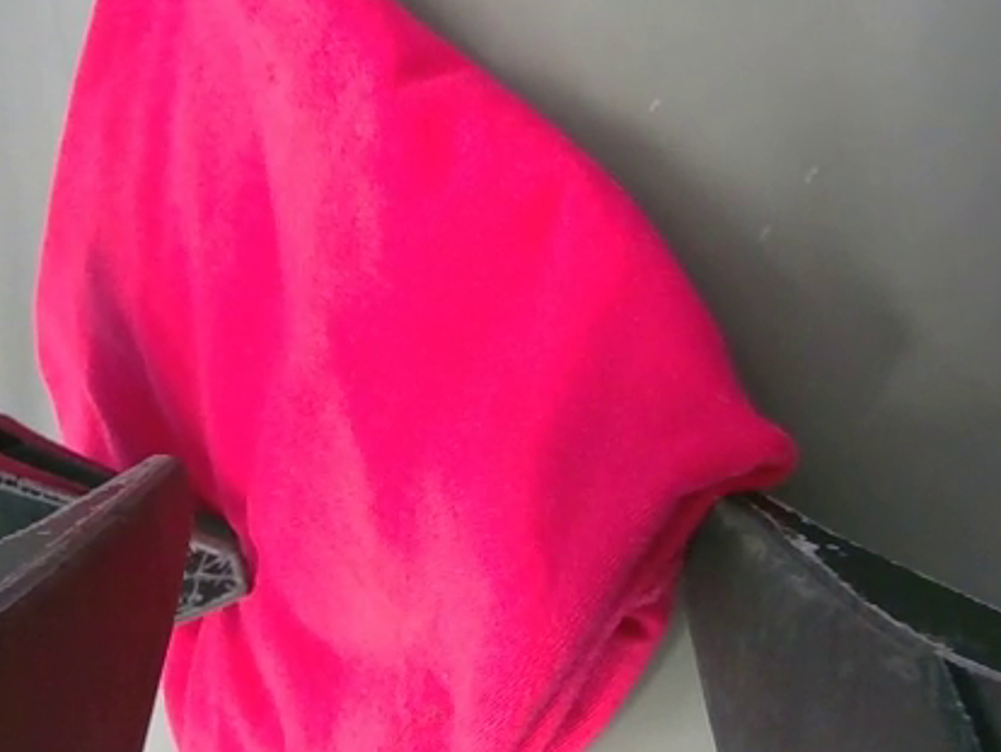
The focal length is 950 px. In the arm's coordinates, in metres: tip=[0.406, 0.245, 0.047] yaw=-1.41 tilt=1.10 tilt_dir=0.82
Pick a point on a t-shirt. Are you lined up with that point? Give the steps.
T-shirt: at (383, 390)
Where the gripper would land, going straight down: (468, 470)
Error right in the picture ≈ -0.025 m
Error up in the picture ≈ 0.010 m
Picture right, in the arm's axes = (cos(yaw), sin(yaw)) = (cos(-1.41), sin(-1.41)) = (0.160, -0.987)
Picture up, in the arm's axes = (-sin(yaw), cos(yaw)) = (0.987, 0.160)
Move = error right · picture right + error up · picture up = -0.025 · (0.160, -0.987) + 0.010 · (0.987, 0.160) = (0.006, 0.026) m
Goal = tip + move = (0.406, 0.245) + (0.006, 0.026) = (0.412, 0.271) m
Distance to move = √(0.006² + 0.026²) = 0.027 m
Lined up (within 0.02 m)? 0.027 ≥ 0.02, so no
